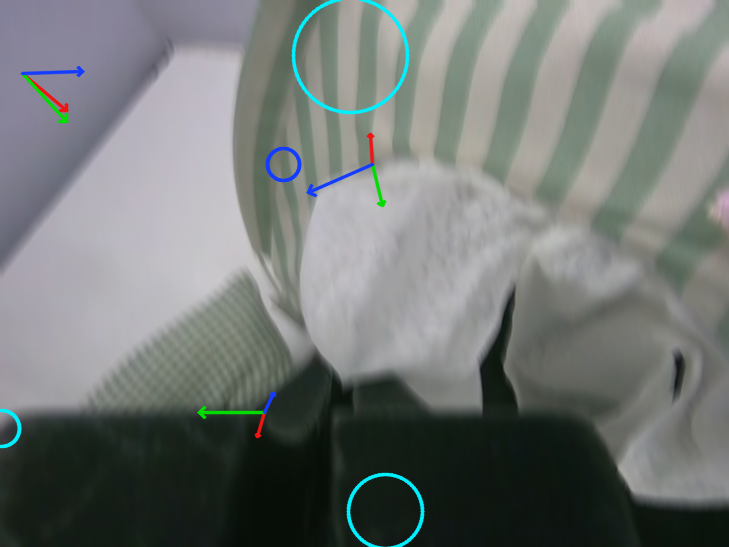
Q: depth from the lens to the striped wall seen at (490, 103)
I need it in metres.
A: 0.118
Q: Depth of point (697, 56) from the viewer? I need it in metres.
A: 0.088
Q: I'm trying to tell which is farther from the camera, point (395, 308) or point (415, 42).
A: point (415, 42)
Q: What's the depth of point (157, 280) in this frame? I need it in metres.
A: 0.482
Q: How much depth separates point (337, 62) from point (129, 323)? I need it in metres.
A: 0.311
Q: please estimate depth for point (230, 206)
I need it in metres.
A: 0.500
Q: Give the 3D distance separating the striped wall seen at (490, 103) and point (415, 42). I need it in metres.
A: 0.030
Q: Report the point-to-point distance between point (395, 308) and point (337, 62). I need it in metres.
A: 0.097
